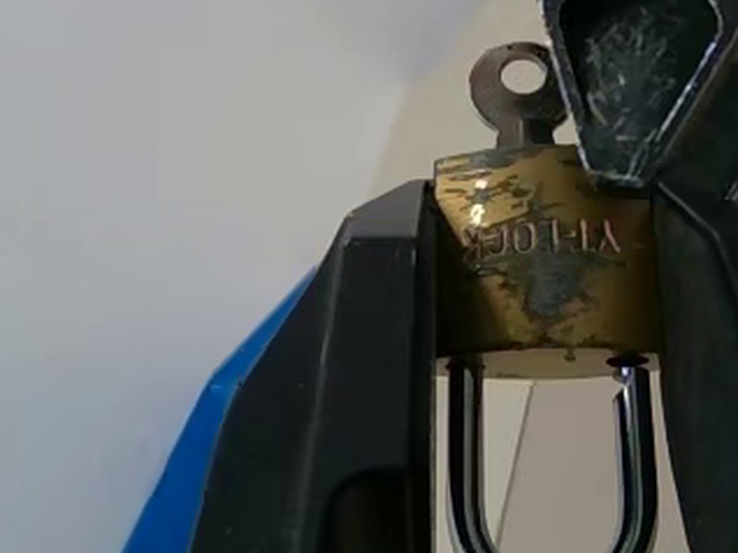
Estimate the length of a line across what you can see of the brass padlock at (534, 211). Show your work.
Actual size ~ 2.0 cm
Opposite edges: (444, 214), (649, 208)
Apparent size = sqrt((649 - 444)**2 + (214 - 208)**2) = 205 px
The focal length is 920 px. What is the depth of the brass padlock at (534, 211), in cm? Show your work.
Depth = focal length * actual size / apparent size = 920 * 2.0 / 205 = 9.0 cm
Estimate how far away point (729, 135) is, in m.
0.10
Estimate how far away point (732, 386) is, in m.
0.07
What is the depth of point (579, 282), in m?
0.09
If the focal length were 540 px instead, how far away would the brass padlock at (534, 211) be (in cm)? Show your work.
Depth = focal length * actual size / apparent size = 540 * 2.0 / 205 = 5.3 cm
